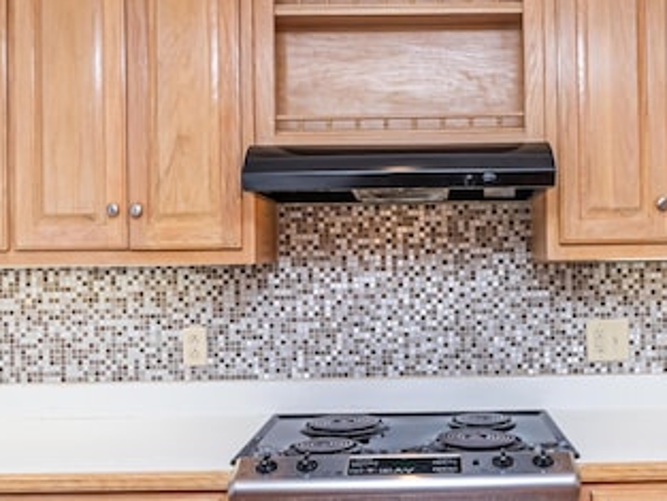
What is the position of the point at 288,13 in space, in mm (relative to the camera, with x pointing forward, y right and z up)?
(2195, -109, 599)

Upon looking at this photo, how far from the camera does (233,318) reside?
241 centimetres

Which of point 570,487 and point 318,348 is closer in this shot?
point 570,487

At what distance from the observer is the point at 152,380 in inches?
95.2

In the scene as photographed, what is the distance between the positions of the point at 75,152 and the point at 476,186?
3.24 feet

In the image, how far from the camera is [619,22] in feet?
6.79

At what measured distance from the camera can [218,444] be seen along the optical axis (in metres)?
2.01

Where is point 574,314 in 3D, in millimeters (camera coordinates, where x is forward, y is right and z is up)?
(2331, 679, -180)

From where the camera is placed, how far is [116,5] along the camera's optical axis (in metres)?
2.17

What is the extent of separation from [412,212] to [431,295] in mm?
240

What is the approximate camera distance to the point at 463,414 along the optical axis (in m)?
2.22

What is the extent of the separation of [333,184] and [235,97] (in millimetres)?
370

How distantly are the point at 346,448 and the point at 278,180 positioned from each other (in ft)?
2.07

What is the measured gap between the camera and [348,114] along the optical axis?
2363 mm

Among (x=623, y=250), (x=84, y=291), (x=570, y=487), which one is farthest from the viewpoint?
(x=84, y=291)

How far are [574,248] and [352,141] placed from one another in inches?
24.2

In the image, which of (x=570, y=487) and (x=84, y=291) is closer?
(x=570, y=487)

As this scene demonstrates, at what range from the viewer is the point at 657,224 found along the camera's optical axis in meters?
2.04

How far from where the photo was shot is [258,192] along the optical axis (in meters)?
2.02

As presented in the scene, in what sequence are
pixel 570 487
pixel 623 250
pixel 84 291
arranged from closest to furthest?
pixel 570 487, pixel 623 250, pixel 84 291

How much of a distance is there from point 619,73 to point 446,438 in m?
0.99

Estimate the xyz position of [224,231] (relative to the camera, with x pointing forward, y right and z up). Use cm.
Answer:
(213, -26, 5)

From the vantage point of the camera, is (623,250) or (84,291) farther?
(84,291)
